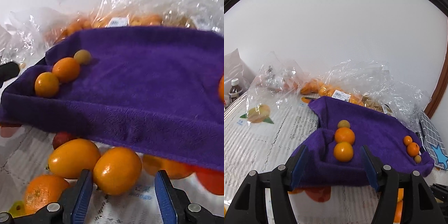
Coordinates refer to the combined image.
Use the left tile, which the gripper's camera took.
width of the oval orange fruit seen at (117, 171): 3.0 cm
